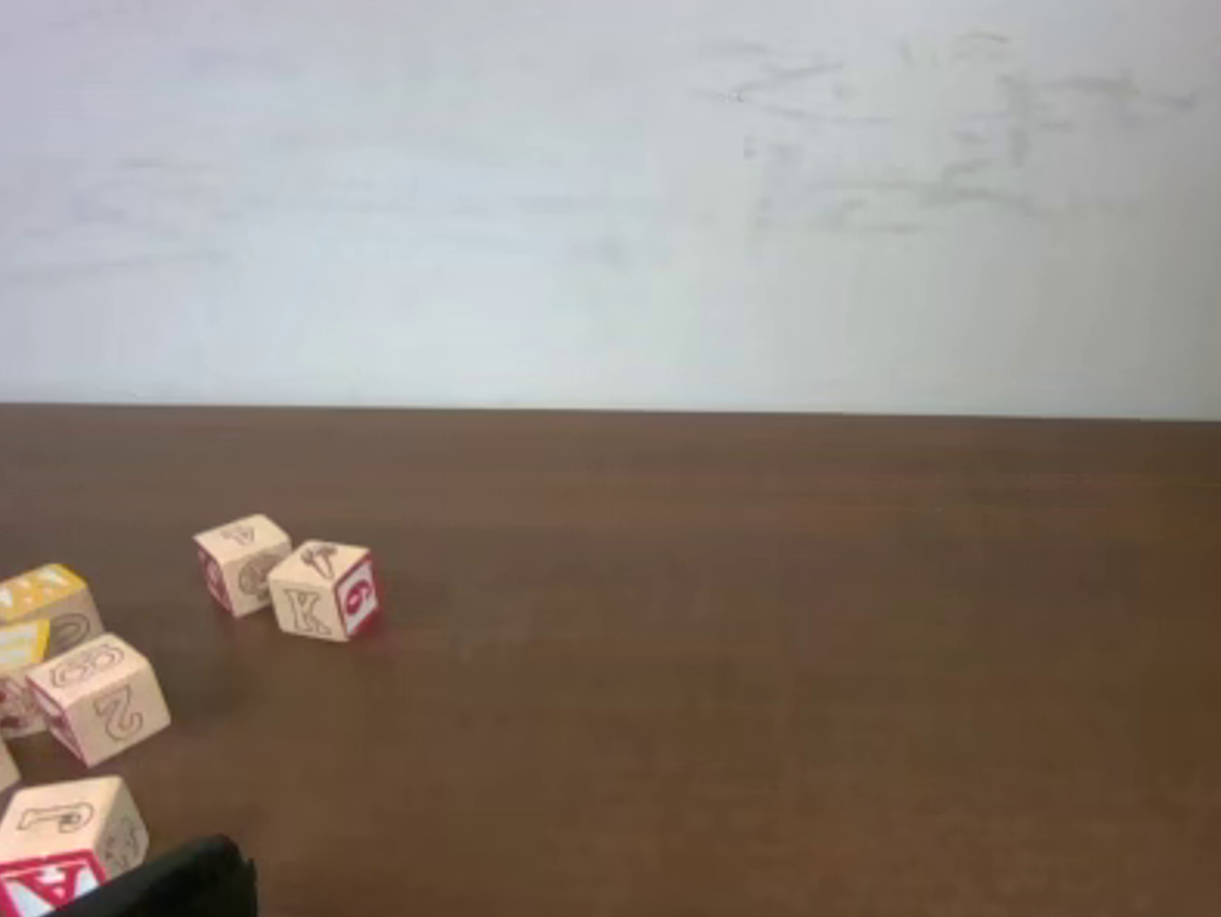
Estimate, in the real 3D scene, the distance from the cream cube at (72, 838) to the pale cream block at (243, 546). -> approximately 6.5in
